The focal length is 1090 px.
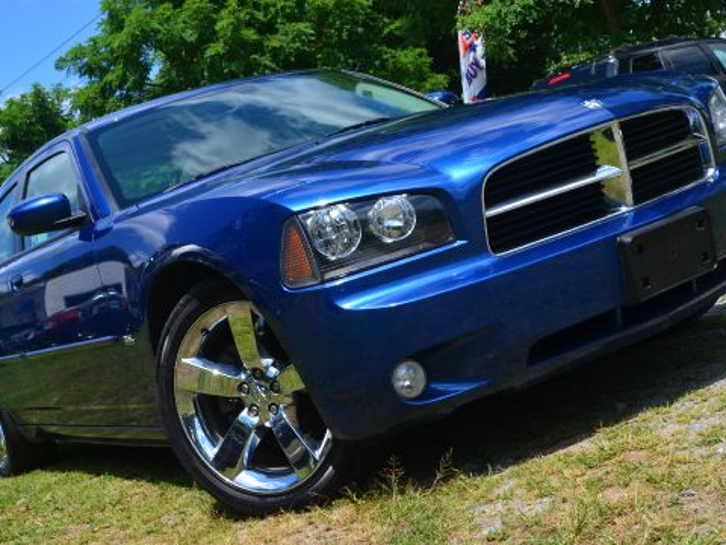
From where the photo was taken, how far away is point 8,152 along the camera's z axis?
4210 centimetres

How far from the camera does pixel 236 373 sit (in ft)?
12.4

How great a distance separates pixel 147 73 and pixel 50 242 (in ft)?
73.2

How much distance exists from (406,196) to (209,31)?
909 inches

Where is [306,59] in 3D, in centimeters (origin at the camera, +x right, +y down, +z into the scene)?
(-138, -516, 2647)

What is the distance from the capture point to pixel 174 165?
4.53 meters

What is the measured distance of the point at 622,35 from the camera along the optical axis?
2222cm

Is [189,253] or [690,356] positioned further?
[690,356]

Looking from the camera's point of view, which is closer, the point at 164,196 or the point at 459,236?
the point at 459,236

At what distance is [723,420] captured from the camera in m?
3.45

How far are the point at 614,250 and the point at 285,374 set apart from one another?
1.16 metres

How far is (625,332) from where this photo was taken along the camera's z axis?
3675 mm

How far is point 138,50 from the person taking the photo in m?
25.8

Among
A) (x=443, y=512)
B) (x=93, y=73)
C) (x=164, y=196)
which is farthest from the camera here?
(x=93, y=73)

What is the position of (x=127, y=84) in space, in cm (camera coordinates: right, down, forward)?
(-568, -455, 2637)

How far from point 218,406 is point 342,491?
1.94 ft

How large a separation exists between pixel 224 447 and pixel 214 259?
721mm

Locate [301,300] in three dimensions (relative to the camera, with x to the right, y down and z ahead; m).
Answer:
(-0.19, 0.09, 3.33)

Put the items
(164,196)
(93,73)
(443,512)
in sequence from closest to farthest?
(443,512), (164,196), (93,73)

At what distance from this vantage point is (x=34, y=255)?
5.18 metres

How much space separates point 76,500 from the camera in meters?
5.19

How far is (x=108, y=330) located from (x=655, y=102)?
7.52 feet

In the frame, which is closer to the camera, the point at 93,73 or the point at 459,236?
the point at 459,236
